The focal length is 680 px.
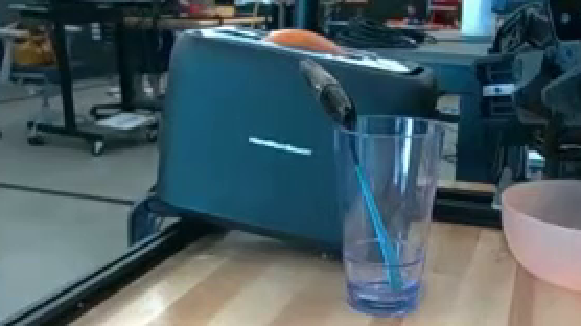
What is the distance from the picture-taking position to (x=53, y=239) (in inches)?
123.85

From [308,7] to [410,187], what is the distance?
76.9cm

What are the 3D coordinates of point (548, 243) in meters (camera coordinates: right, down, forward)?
(0.220, 0.068, 0.552)

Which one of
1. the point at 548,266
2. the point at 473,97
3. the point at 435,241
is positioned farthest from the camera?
the point at 473,97

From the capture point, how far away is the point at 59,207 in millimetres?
3573

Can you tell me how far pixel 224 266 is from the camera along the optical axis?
623mm

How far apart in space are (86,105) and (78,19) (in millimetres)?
852

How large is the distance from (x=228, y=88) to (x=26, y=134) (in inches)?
181.64

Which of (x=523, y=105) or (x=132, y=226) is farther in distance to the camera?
(x=132, y=226)

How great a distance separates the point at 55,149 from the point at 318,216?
420.1 cm

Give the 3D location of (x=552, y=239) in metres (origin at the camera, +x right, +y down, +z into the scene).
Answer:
(0.222, 0.063, 0.546)

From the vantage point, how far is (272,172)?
61.3cm

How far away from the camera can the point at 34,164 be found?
4199 mm

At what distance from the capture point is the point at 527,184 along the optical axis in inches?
25.70

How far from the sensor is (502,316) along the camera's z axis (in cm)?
50.8

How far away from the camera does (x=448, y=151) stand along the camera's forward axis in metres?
1.222

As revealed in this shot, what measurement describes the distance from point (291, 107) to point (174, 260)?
17.9 centimetres

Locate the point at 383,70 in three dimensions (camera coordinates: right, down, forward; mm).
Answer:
(80, -77, 578)

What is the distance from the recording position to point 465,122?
1157 mm

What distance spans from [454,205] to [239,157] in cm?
25.9

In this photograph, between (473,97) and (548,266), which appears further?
(473,97)

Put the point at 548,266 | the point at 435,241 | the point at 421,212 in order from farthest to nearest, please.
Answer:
the point at 435,241, the point at 548,266, the point at 421,212

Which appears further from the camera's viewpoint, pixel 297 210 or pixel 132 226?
pixel 132 226
